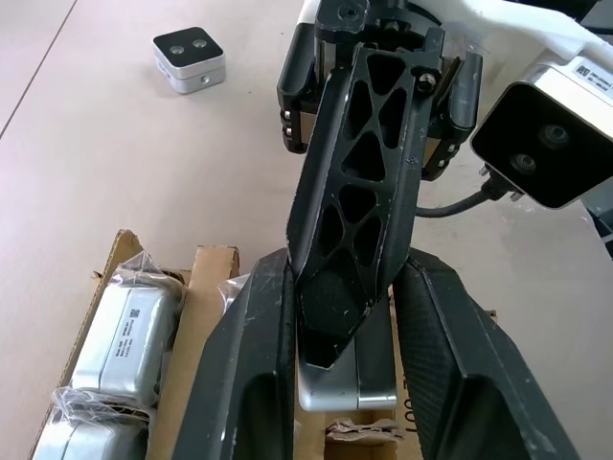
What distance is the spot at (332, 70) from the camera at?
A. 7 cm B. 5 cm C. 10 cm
C.
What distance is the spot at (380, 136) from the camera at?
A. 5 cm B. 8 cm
B.
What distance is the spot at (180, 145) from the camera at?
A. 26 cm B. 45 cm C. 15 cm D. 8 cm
A.
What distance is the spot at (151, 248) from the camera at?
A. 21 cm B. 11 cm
A.
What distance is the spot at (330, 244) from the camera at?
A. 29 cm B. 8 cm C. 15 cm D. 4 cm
B.
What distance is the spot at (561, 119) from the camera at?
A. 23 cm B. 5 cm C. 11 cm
C.
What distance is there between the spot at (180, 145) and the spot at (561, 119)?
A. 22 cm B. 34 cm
A.
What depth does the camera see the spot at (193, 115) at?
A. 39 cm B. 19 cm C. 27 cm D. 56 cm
C.
